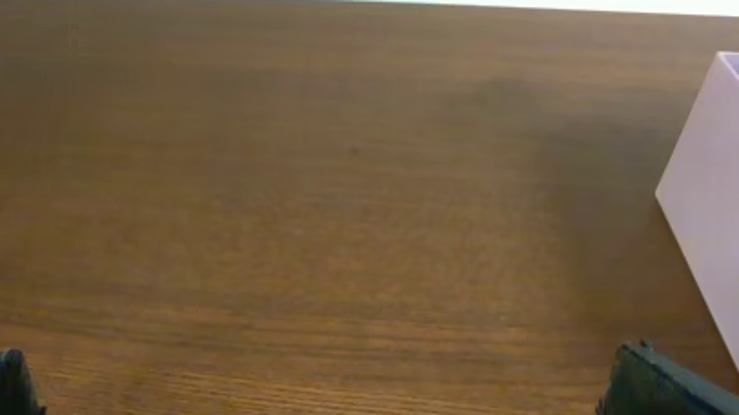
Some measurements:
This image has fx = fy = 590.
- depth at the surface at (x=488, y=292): 0.300 m
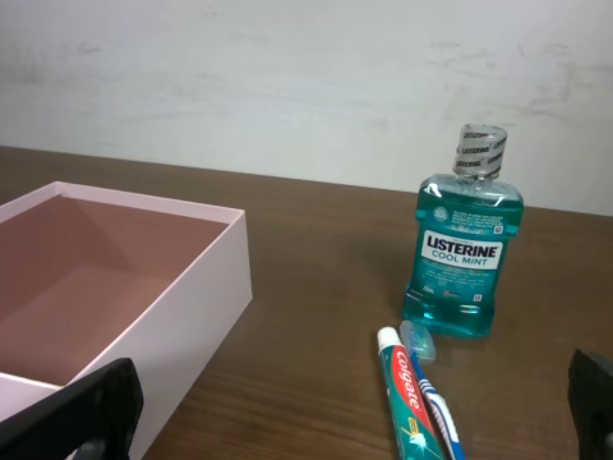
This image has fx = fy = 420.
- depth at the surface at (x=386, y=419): 0.281 m
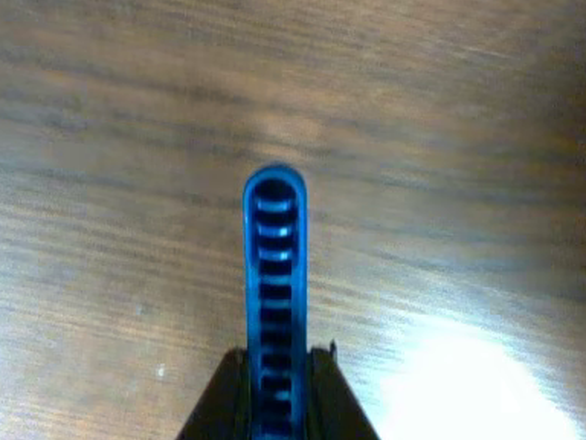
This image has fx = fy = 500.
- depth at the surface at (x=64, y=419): 0.114 m
